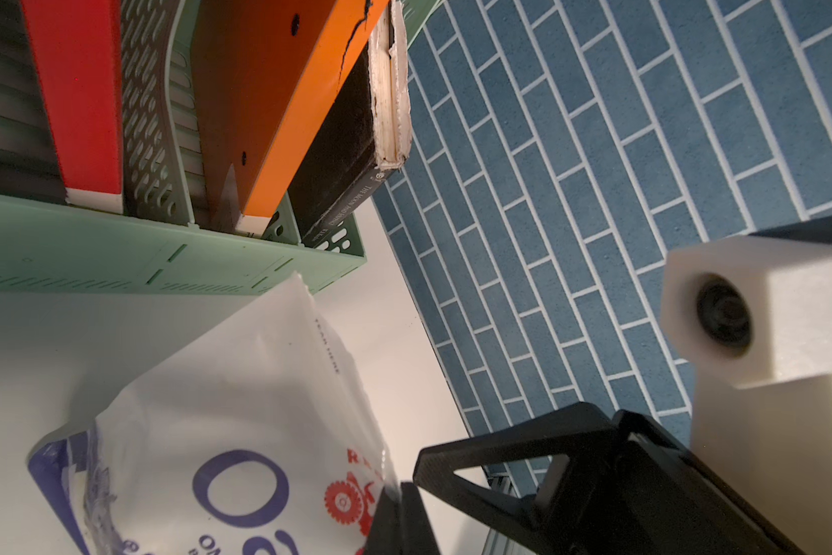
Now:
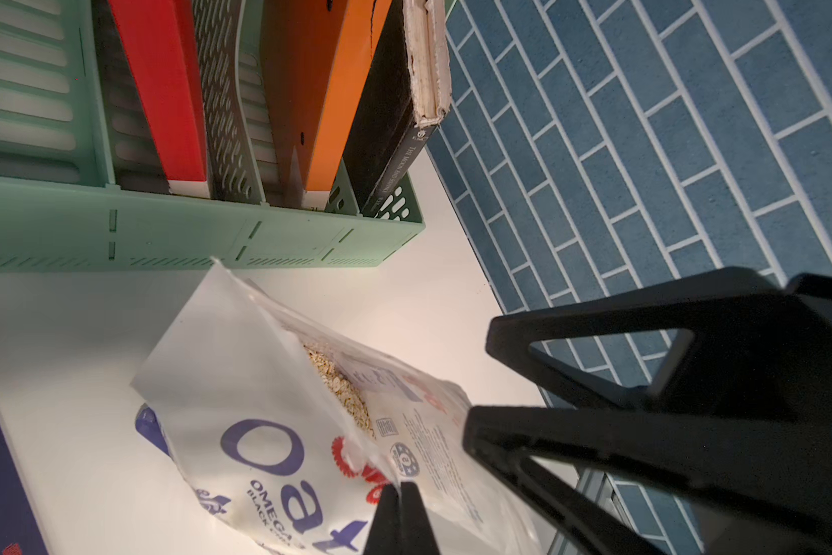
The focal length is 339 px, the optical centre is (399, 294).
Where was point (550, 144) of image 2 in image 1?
[478, 191]
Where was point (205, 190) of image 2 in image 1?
[117, 204]
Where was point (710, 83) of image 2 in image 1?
[605, 161]
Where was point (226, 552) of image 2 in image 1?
out of view
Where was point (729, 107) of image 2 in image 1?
[618, 183]
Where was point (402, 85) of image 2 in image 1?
[362, 124]
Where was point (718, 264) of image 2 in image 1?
[609, 310]
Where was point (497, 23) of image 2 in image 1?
[436, 76]
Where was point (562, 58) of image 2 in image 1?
[492, 118]
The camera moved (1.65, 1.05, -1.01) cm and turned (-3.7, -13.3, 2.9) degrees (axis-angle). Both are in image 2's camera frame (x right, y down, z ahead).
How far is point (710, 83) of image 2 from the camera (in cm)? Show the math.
Match in image 1: (605, 161)
Lens distortion: small, but non-square pixels can throw off triangulation
Depth by eye ≈ 37.3 cm
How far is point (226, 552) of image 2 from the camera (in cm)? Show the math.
Match in image 1: out of view, so can't triangulate
Depth by eye ≈ 22.7 cm
